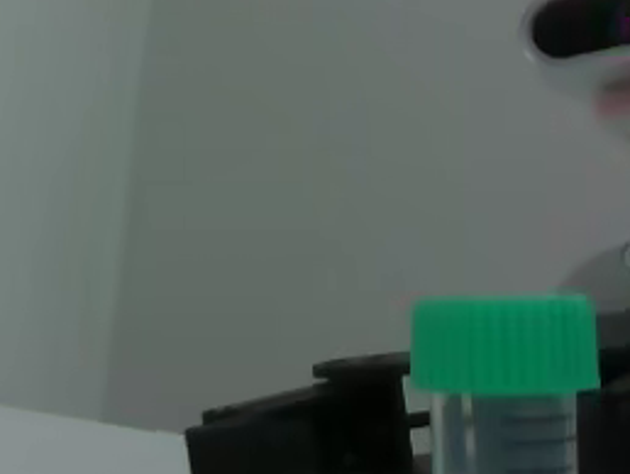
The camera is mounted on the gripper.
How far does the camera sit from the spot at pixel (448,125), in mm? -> The depth is 962 mm.
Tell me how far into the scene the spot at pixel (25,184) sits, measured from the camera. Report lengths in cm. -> Depth: 83.7 cm.
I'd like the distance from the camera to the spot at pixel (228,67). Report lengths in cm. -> 97.9 cm from the camera.
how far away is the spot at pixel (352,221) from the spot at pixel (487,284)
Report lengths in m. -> Close to 0.094 m.
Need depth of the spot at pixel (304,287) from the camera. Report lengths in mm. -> The spot at pixel (304,287) sits about 985 mm away.
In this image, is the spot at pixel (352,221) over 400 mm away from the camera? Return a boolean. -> True
